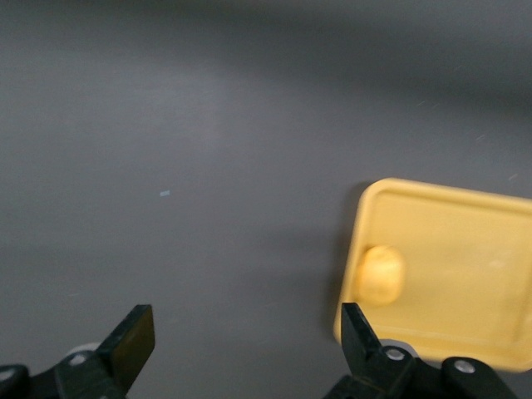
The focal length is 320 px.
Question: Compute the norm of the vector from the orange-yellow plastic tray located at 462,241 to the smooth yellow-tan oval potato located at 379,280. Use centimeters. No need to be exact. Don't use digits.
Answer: sixteen centimetres

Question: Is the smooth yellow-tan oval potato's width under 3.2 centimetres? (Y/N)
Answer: N

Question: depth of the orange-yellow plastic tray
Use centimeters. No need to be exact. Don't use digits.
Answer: fifty centimetres

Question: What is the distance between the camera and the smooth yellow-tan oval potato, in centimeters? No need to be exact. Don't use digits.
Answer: forty-five centimetres

